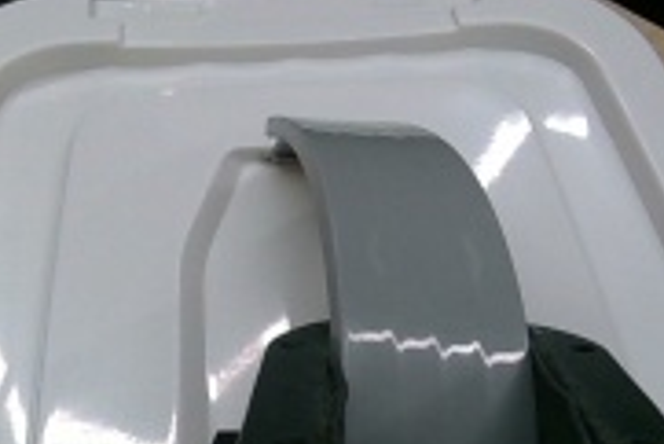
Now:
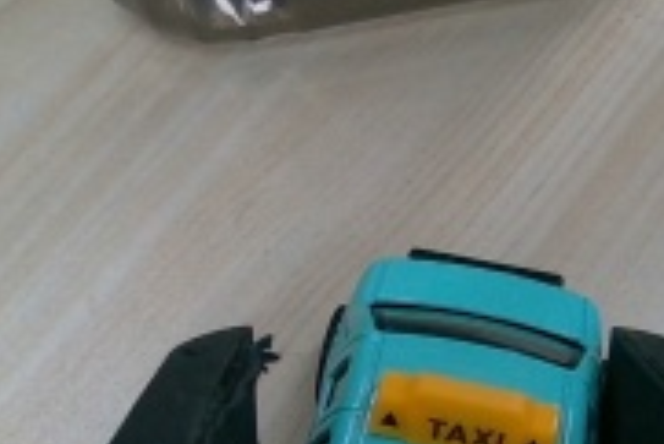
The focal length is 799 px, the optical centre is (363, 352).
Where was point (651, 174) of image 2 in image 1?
out of view
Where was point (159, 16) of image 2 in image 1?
out of view
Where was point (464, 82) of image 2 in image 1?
out of view
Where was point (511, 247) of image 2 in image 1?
out of view
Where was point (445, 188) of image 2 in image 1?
out of view
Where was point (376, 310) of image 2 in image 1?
out of view
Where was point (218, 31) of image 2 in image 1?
out of view
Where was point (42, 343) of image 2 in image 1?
out of view
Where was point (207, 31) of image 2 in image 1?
out of view
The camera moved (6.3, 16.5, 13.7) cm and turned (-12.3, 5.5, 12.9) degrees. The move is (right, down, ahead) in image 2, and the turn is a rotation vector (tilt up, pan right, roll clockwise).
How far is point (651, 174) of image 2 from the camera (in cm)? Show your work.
Same point in image 1: out of view, so can't triangulate
Depth by eye ≈ 14.5 cm
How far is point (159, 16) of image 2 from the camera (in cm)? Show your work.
Same point in image 1: out of view, so can't triangulate
Depth by eye ≈ 15.2 cm
